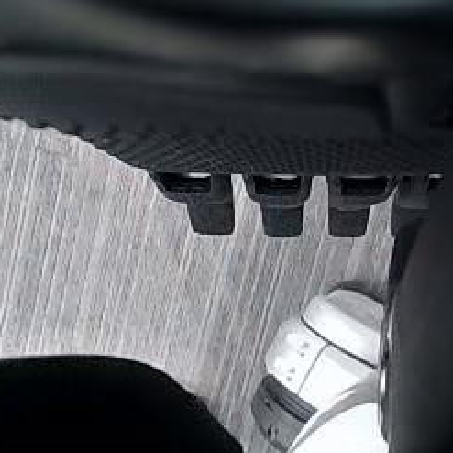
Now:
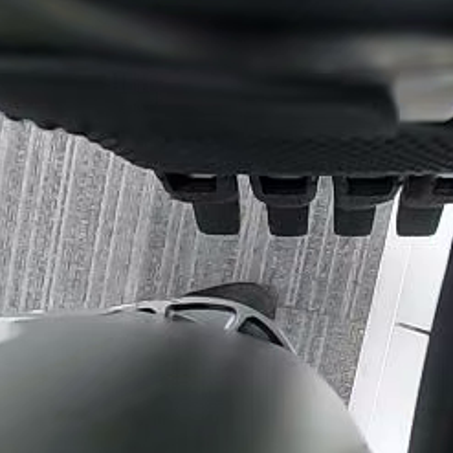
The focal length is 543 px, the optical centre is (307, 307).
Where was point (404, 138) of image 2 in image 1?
on the gripper
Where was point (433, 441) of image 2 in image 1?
on the gripper
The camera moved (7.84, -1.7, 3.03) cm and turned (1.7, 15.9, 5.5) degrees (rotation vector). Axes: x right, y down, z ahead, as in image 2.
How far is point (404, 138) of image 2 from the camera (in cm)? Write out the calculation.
Match in image 1: it moves with the camera, so can't triangulate
Estimated depth ~ 6.5 cm
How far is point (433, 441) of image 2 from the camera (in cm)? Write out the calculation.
Match in image 1: it moves with the camera, so can't triangulate
Estimated depth ~ 6.8 cm
